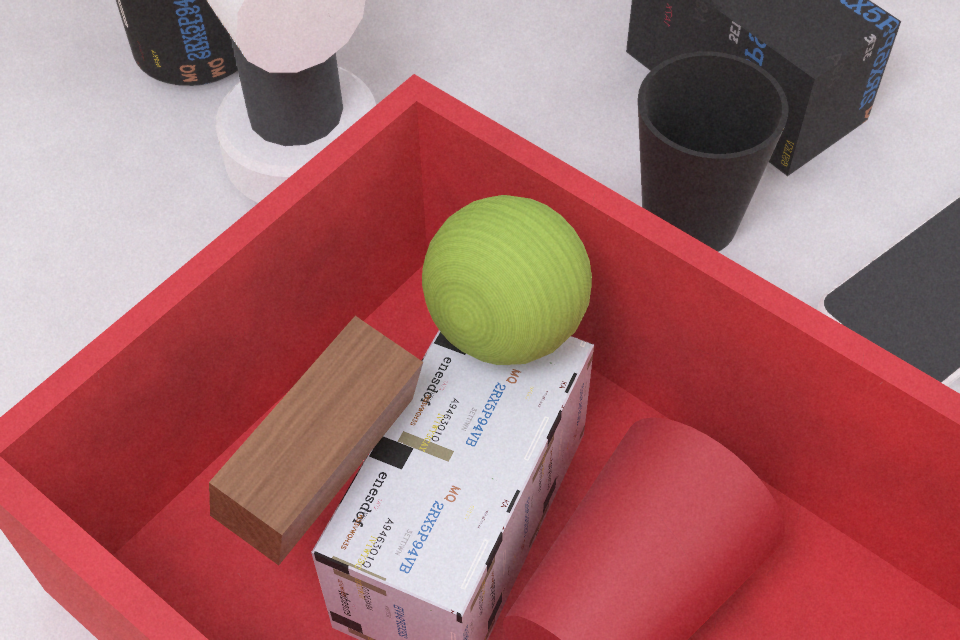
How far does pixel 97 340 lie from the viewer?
0.496 metres

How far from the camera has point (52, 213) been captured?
69.1 cm

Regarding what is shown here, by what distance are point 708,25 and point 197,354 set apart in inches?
13.16

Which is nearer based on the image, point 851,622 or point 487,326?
point 487,326

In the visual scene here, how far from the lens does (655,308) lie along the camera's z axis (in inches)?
21.78

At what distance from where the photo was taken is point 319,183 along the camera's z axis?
0.543 metres

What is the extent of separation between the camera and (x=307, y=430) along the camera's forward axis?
47.3 centimetres

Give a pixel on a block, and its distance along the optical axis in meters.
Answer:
(314, 440), 0.471 meters

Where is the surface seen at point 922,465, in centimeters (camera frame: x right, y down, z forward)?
(17.6, 5.8, 50.1)

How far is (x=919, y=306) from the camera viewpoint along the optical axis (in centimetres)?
63.9

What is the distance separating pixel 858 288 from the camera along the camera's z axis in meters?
0.646

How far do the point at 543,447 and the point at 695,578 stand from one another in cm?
7.9

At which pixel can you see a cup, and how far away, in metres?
(712, 122), 0.660 metres

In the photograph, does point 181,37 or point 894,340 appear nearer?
point 894,340

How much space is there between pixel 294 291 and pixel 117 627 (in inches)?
6.82

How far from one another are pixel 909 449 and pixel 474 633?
0.188 m

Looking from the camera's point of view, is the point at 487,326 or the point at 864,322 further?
the point at 864,322

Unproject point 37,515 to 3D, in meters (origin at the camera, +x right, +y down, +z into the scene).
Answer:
(-0.159, 0.070, 0.452)

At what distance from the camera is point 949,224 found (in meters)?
0.670
